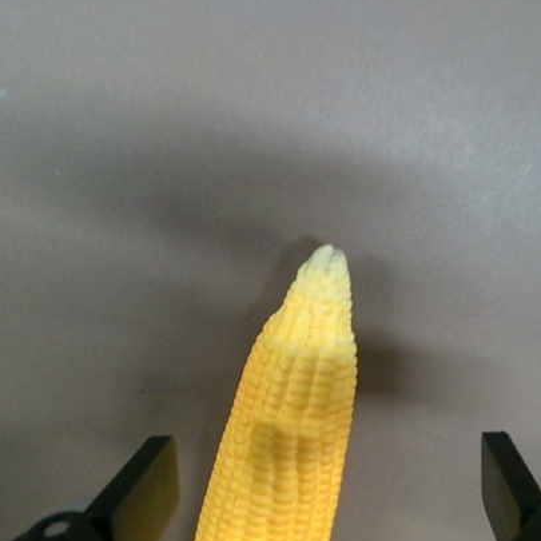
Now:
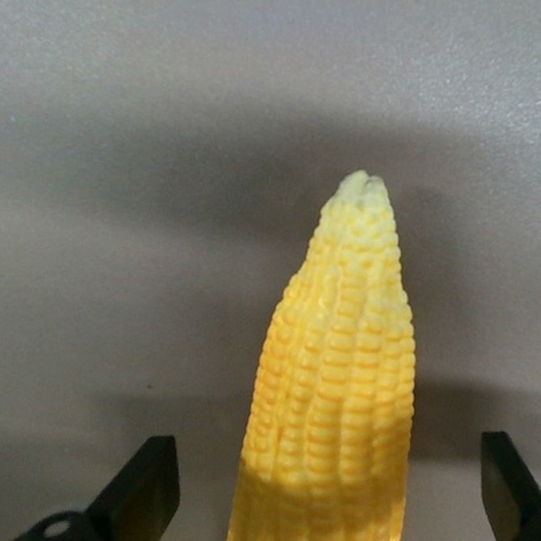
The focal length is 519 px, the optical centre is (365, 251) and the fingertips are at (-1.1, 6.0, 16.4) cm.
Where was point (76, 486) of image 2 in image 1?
[67, 470]
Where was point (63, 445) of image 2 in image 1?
[59, 433]
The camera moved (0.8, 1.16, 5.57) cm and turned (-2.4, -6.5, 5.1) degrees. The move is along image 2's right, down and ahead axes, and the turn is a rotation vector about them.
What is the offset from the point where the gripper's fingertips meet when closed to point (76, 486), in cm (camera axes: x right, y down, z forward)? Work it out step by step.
In image 1: (67, 470)
Lens distortion: small
With the camera's turn undone = (67, 470) rotated by (2.4, 6.5, -5.1) degrees = (163, 455)
Parallax in x = 163 - 76 = 87 px
Pixels from centre = 163 - 365 = -202 px
Depth = (focal length * move right - pixels from centre * move ahead) / parallax = (519 * 0.8 - (-202) * 5.57) / 87 = (415.2 - (-1125.14)) / 87 = 1540.34 / 87 = 17.7 cm
Right of the camera ≈ -10.0 cm
Down from the camera ≈ 8.1 cm
From the fingertips = (right, down, depth) - fingertips = (-10.0, 8.1, 17.7) - (-1.1, 6.0, 16.4) = (-8.9, 2.1, 1.3) cm
Between the fingers? no
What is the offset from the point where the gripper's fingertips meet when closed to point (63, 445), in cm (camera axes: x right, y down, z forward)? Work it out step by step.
In image 1: (59, 433)
Lens distortion: small
With the camera's turn undone = (59, 433) rotated by (2.4, 6.5, -5.1) degrees = (152, 422)
Parallax in x = 152 - 63 = 89 px
Pixels from centre = 152 - 365 = -213 px
Depth = (focal length * move right - pixels from centre * move ahead) / parallax = (519 * 0.8 - (-213) * 5.57) / 89 = (415.2 - (-1186.41)) / 89 = 1601.61 / 89 = 18.0 cm
Right of the camera = (x - centre x) * depth / focal length = (63 - 365) * 18.0 / 519 = -10.5 cm
Down from the camera = (y - centre y) * depth / focal length = (445 - 251) * 18.0 / 519 = 6.7 cm
From the fingertips = (right, down, depth) - fingertips = (-10.5, 6.7, 18.0) - (-1.1, 6.0, 16.4) = (-9.4, 0.7, 1.6) cm
Between the fingers? no
